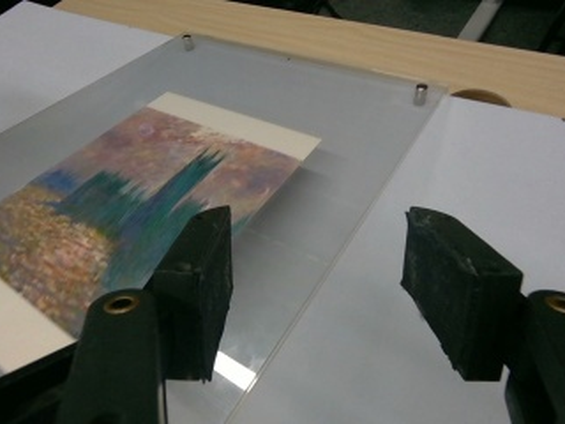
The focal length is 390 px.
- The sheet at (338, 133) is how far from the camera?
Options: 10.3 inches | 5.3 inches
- 10.3 inches
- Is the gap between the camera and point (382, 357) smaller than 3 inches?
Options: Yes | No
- No
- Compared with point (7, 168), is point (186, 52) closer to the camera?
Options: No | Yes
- No
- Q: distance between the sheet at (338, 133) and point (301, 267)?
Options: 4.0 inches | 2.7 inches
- 4.0 inches
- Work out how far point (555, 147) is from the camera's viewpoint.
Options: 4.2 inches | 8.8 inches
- 8.8 inches
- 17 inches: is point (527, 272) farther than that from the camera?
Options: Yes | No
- No
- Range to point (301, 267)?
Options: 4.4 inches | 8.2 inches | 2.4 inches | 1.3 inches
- 8.2 inches
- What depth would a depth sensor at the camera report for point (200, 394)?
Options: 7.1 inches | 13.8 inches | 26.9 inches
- 7.1 inches
